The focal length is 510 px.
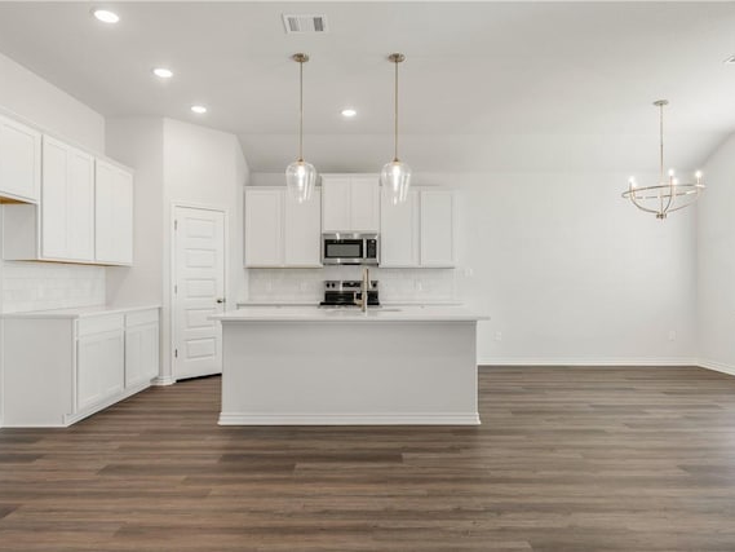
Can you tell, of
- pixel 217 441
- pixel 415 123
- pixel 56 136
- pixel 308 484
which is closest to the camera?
pixel 308 484

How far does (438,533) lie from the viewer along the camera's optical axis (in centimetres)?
236

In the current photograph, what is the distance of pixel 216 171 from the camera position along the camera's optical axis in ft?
20.5

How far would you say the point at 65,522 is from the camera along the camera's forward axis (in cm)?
246

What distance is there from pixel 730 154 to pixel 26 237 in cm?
786

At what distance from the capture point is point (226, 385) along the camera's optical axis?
13.8 feet

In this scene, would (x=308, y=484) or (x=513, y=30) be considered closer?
(x=308, y=484)

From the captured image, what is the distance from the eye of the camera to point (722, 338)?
6.59 meters

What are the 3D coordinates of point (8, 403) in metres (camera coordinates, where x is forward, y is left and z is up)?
(4.07, 2.89, -1.03)

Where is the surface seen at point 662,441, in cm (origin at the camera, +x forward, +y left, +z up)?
(371, -215, -121)

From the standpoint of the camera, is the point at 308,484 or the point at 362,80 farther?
the point at 362,80

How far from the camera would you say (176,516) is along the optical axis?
2514mm

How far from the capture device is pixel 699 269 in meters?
7.01

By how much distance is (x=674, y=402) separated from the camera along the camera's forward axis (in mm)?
4895

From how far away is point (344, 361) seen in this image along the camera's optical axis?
13.8 ft

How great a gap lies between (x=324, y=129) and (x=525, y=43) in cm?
290

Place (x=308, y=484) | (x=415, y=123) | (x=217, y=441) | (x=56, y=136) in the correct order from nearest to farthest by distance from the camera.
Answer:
(x=308, y=484) → (x=217, y=441) → (x=56, y=136) → (x=415, y=123)

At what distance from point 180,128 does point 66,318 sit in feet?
9.10

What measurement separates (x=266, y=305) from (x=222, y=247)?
3.33 feet

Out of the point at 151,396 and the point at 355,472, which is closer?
the point at 355,472

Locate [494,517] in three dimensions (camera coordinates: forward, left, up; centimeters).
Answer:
(252, -63, -120)

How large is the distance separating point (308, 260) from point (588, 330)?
4010 mm

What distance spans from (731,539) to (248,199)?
19.5 feet
